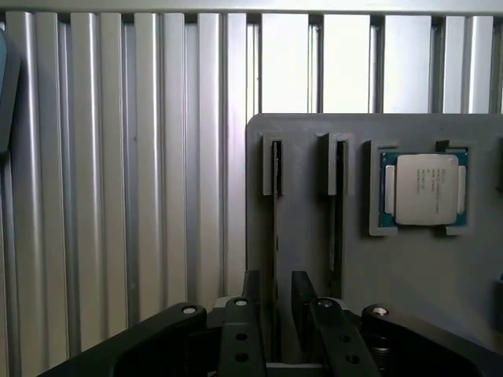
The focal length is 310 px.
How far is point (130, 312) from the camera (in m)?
0.205
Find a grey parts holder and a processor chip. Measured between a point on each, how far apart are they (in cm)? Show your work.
Grey parts holder: pixel (318, 228), depth ≈ 19.6 cm
Processor chip: pixel (427, 190), depth ≈ 18.1 cm
Difference across the image ≈ 6.5 cm
Depth difference = 19.6 - 18.1 = 1.5 cm
Straight-line distance = √(difference across the image² + depth difference²) = √(6.5² + 1.5²) = 6.7 cm
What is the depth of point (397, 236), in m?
0.196
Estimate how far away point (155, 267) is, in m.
0.203
